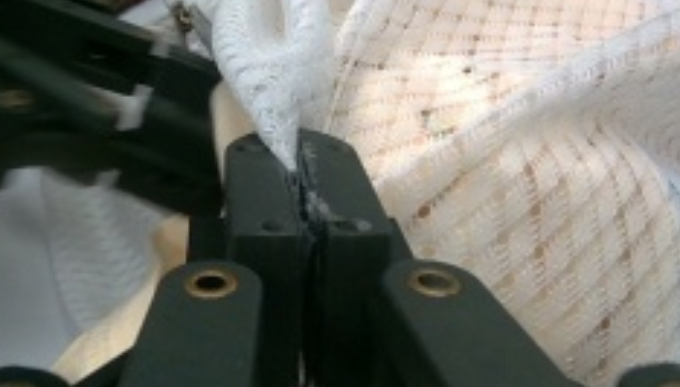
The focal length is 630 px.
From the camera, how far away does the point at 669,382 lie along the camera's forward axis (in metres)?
0.07

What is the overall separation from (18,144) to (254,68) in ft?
0.17

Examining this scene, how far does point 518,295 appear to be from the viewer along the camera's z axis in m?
0.14

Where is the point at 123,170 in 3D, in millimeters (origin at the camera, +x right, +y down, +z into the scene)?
(-49, -5, 138)

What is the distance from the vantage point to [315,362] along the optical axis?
0.281 feet

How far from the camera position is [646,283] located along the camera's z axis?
0.15m

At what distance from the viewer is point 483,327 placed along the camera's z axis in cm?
6.9

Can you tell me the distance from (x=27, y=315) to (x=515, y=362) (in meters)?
0.19

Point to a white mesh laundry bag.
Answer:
(565, 91)

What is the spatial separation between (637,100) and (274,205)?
12.2 centimetres

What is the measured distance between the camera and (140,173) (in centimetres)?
13.8

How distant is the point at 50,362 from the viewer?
19.1 cm

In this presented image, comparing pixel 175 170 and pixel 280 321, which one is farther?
pixel 175 170

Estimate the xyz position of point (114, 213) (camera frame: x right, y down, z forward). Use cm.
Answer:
(-8.4, 0.8, 22.8)

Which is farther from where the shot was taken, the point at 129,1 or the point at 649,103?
the point at 129,1

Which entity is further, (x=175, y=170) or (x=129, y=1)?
(x=129, y=1)

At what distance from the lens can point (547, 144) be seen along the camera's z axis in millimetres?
153

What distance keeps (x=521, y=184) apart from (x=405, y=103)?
0.137ft
